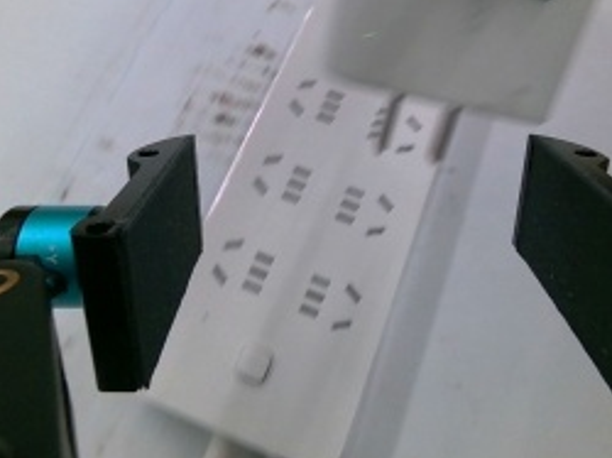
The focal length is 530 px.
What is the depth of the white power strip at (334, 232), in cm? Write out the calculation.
Physical size ~ 8.2 cm
Edges: (221, 194), (404, 256)
Size in pixels = sqrt((404 - 221)**2 + (256 - 194)**2) = 193 px
Distance = focal length * physical size / size in pixels = 530 * 8.2 / 193 = 22.5 cm
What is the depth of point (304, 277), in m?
0.218
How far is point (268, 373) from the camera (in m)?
0.203
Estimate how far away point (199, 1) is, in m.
0.303
